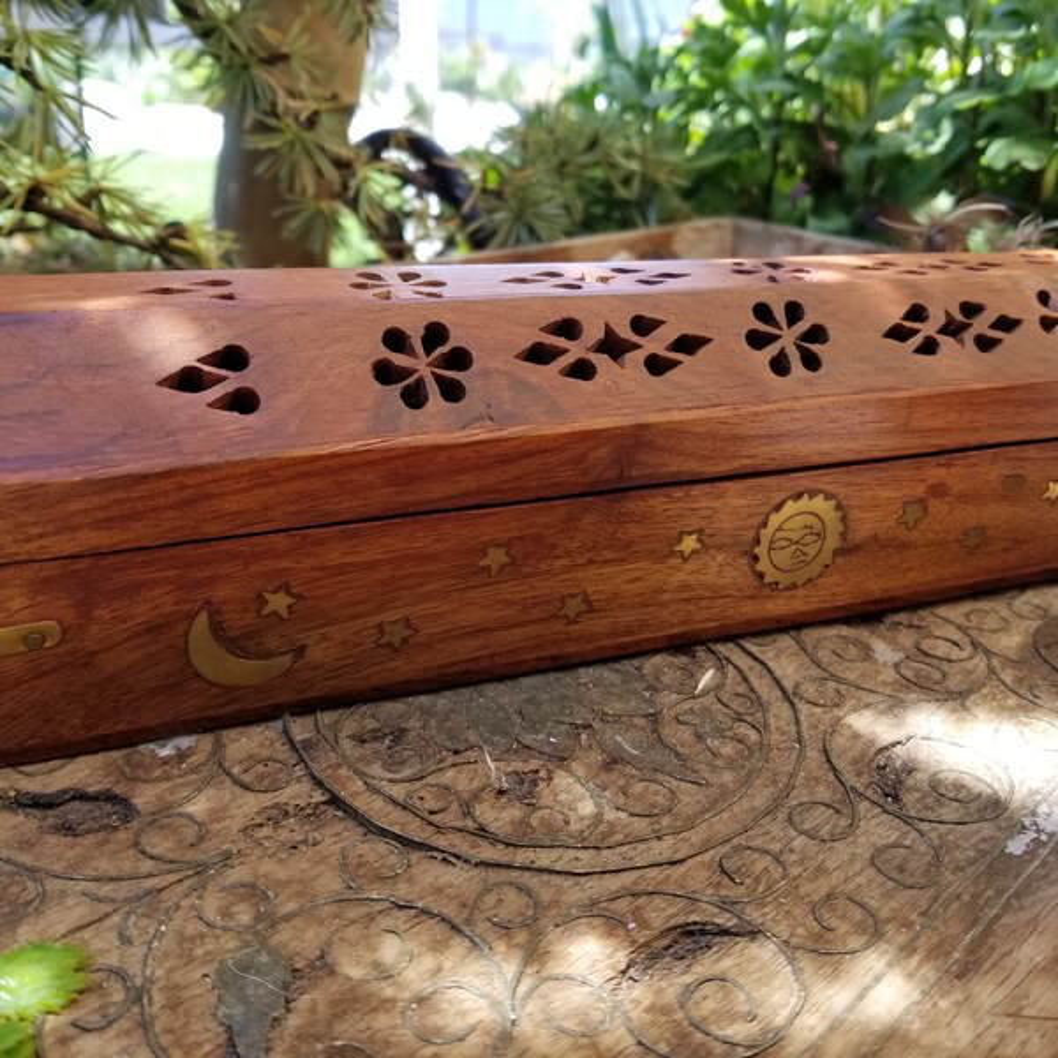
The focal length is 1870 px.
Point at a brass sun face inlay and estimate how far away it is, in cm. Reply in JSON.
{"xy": [799, 540], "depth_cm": 32.4}
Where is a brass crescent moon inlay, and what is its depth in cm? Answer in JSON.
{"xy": [230, 656], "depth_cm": 29.0}
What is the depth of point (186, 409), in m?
0.280
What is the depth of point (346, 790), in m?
0.287
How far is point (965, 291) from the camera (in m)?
0.343
